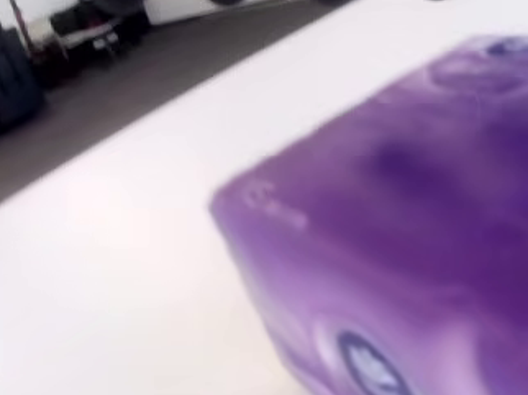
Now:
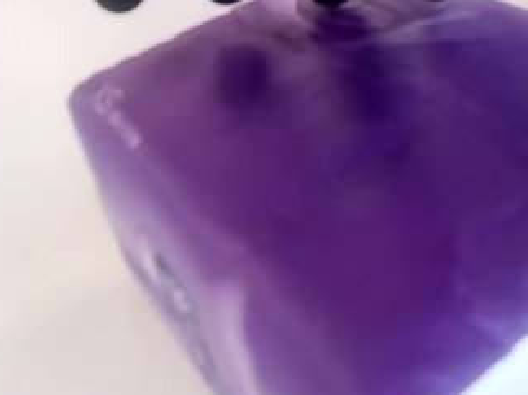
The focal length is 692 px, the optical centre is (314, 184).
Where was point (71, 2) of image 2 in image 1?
[168, 149]
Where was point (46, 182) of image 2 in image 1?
[175, 317]
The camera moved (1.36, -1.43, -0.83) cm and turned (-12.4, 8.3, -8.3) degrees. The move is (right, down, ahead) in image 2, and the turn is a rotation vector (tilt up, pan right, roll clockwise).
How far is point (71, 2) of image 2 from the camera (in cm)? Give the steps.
Match in image 1: (168, 149)
Lens distortion: too large to triangulate
Estimated depth ≈ 41.2 cm
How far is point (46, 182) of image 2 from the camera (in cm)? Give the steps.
Match in image 1: (175, 317)
Lens distortion: too large to triangulate
Estimated depth ≈ 25.4 cm
